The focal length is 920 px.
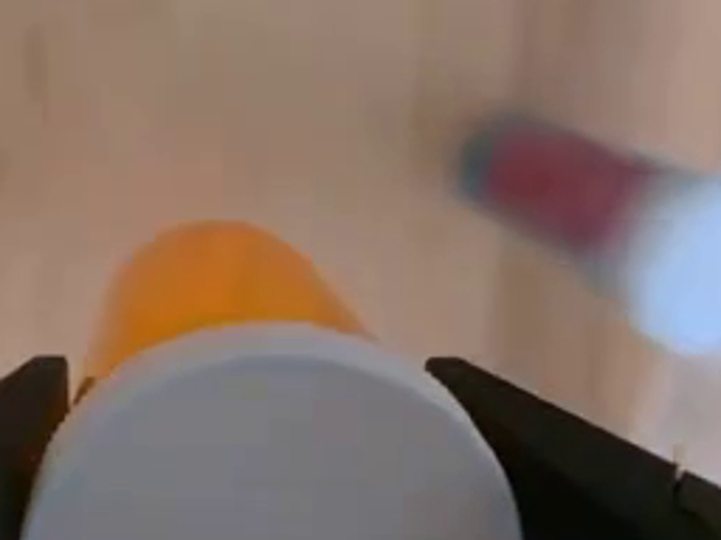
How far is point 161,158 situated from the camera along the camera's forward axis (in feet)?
0.55

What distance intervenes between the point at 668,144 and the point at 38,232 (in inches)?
5.12

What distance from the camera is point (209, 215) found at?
175mm

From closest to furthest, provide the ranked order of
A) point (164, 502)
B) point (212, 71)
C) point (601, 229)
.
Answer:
1. point (164, 502)
2. point (601, 229)
3. point (212, 71)

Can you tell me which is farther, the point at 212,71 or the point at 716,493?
the point at 212,71

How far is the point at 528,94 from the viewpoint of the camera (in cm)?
18.8

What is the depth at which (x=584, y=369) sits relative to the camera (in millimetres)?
216

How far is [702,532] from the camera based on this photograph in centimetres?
7.1

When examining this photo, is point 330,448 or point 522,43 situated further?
point 522,43

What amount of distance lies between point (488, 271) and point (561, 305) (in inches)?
0.77

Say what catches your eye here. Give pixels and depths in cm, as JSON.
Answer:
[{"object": "slim bottle", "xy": [643, 226], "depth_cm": 13.4}, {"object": "orange bottle", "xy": [249, 440], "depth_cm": 7.1}]

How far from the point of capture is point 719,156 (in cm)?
20.8

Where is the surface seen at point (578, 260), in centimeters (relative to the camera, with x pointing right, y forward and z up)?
(3.3, 15.1, 0.2)

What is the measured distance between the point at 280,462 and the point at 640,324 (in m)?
0.08

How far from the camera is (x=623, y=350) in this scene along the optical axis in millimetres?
217

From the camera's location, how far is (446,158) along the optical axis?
187mm

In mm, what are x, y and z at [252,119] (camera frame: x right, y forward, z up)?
(-21, 171, 29)

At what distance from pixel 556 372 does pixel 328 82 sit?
0.279 ft
